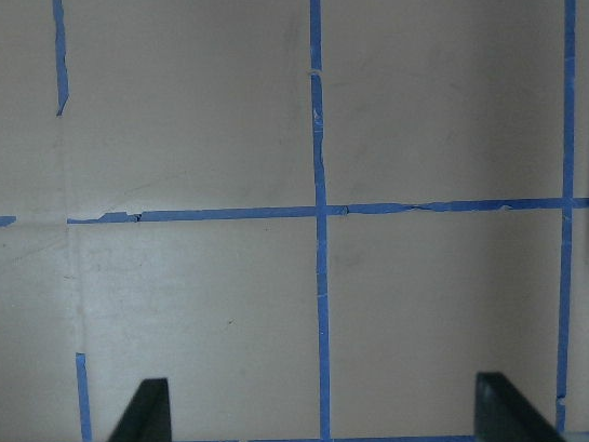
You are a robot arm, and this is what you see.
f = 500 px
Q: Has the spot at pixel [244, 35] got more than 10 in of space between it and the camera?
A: yes
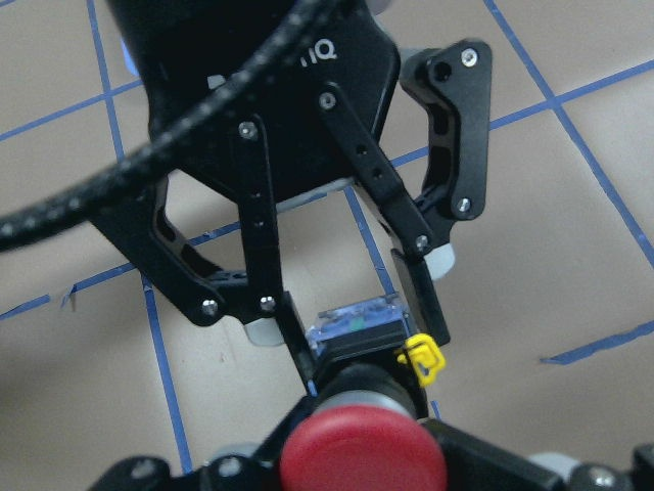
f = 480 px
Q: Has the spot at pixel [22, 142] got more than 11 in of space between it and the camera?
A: yes
